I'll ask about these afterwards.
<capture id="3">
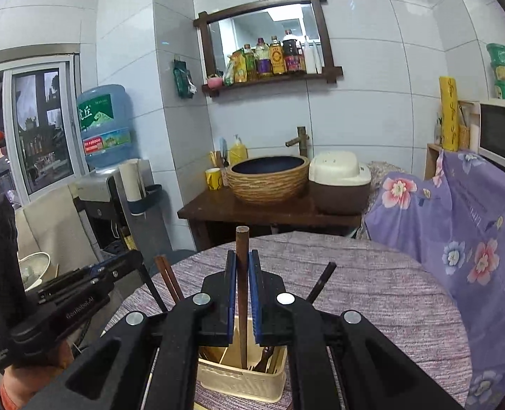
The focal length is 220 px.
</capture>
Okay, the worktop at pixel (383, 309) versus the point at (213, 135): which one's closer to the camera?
worktop at pixel (383, 309)
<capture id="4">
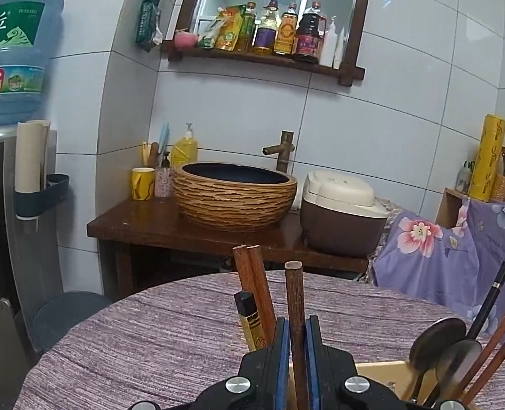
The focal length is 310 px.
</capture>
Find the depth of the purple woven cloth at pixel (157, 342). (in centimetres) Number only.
37.9
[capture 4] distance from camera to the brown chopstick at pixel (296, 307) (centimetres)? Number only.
12.7
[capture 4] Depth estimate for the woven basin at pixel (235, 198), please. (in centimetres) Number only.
77.8
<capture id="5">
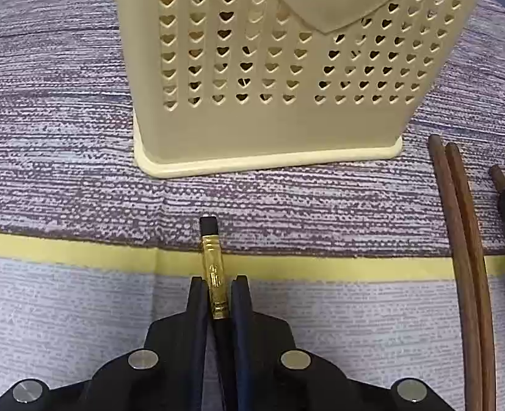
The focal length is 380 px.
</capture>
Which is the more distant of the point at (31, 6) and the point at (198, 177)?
point at (31, 6)
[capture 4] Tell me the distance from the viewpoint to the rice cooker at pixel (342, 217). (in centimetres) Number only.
71.8
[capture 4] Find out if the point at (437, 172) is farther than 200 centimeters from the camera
nope
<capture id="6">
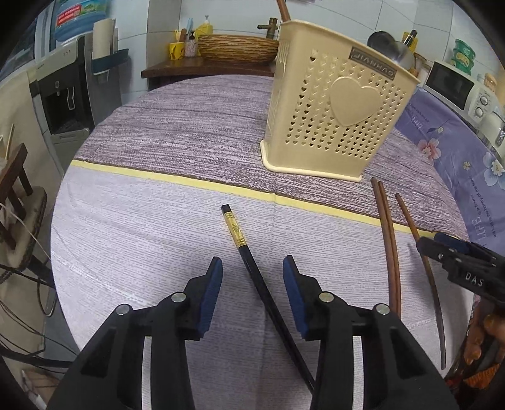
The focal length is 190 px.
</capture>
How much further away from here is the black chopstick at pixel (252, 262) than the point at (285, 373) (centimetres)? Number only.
4.5
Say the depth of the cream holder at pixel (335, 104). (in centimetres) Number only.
14.0
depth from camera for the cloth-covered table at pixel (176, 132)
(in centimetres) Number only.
22.6
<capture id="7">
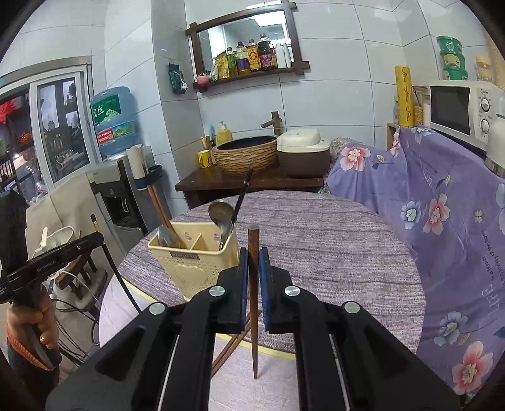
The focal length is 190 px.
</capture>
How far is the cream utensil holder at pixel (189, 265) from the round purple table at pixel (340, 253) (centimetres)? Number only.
32.2
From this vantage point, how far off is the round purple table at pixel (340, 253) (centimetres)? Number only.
40.0
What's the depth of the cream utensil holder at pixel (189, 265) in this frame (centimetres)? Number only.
27.9
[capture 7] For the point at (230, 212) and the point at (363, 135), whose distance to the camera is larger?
point at (363, 135)
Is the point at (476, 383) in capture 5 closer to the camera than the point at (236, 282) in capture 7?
nope
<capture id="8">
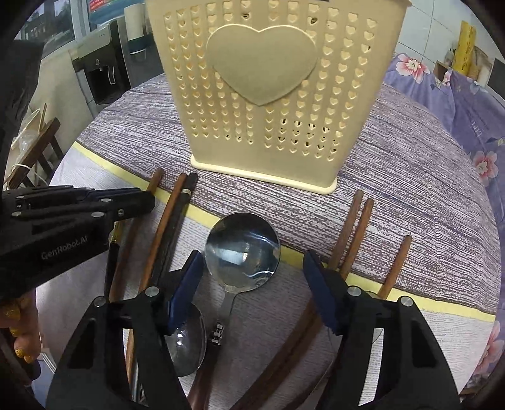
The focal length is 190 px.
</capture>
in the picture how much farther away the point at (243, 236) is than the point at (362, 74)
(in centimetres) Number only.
4.2
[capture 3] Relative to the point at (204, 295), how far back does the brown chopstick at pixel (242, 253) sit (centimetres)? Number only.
4.1
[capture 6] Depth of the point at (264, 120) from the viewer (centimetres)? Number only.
28.2
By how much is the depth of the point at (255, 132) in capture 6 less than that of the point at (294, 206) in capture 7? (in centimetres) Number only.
36.8
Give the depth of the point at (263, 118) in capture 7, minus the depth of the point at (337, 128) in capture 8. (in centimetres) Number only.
107.6
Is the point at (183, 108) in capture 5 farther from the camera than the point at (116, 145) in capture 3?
nope
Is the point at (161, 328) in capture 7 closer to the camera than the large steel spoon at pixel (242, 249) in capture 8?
yep
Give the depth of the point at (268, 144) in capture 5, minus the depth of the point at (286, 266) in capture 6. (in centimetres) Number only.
4.5
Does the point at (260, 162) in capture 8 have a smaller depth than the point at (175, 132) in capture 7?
yep
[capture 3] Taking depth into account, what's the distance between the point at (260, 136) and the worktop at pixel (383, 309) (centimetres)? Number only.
104.8
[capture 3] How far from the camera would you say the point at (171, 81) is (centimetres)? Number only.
86.4
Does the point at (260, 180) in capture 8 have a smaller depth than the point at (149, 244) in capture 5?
nope
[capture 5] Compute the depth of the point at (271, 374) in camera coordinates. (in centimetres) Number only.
7.6
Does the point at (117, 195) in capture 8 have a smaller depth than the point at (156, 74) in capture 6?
yep
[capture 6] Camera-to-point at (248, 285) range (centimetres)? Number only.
12.7
